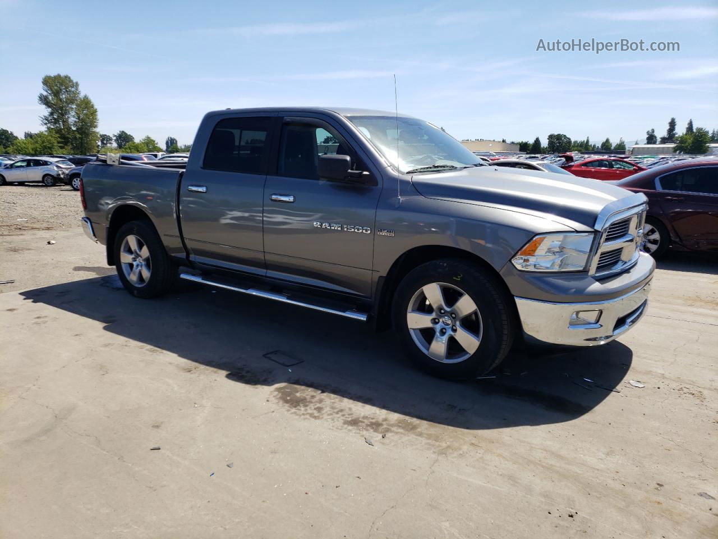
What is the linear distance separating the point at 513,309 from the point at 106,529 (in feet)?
8.95

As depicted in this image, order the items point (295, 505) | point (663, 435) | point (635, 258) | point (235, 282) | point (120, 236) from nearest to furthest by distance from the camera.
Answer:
point (295, 505), point (663, 435), point (635, 258), point (235, 282), point (120, 236)

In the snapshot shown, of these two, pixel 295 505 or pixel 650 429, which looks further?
pixel 650 429

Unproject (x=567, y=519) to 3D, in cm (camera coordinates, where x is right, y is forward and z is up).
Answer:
(99, 260, -119)

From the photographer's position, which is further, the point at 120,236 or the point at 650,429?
the point at 120,236

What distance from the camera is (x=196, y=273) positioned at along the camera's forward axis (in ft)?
18.7

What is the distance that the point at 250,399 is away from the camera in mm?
3834

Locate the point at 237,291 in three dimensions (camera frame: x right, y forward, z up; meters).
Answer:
(-1.15, 5.20, -0.21)

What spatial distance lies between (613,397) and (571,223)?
129cm

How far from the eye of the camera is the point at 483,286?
376 centimetres

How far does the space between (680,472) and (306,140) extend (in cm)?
367

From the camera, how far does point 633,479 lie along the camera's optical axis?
2916 mm

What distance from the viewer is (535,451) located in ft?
10.5

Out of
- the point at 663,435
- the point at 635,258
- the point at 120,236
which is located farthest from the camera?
the point at 120,236

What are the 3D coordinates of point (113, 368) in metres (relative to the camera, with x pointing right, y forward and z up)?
(-1.95, 4.36, -0.79)

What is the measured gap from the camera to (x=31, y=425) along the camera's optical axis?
11.4 ft

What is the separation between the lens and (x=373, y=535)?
2490 mm

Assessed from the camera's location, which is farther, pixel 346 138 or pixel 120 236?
pixel 120 236

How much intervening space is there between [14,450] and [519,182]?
3.79 meters

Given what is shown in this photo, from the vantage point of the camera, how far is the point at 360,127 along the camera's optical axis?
183 inches

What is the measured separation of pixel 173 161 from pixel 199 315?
2.80 m

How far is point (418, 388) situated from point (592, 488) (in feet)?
4.69

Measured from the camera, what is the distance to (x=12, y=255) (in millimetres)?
8852
